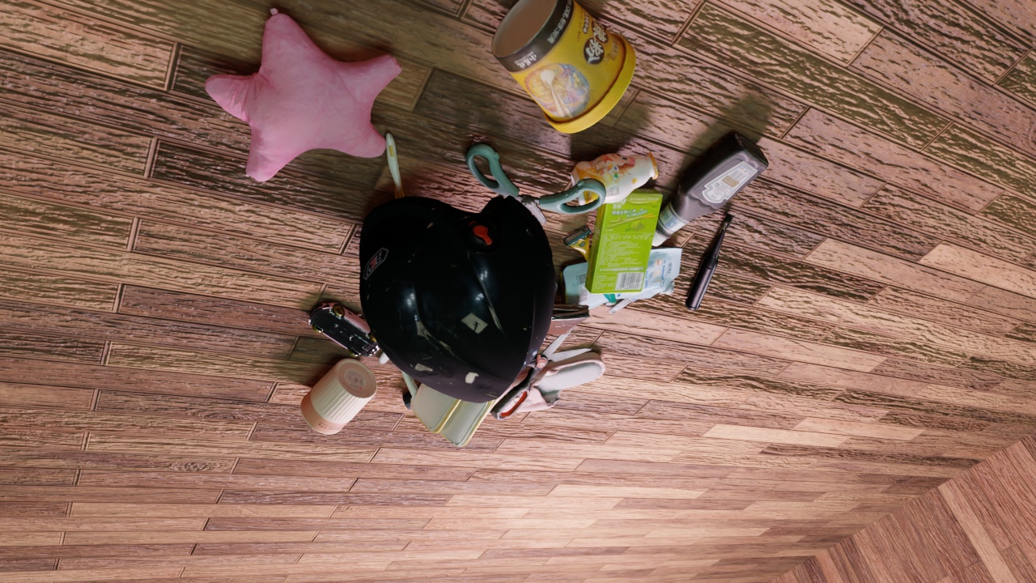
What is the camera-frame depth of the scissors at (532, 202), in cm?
93.0
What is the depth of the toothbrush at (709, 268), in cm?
119.5
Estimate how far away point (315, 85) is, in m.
0.734
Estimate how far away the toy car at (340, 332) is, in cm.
111.2
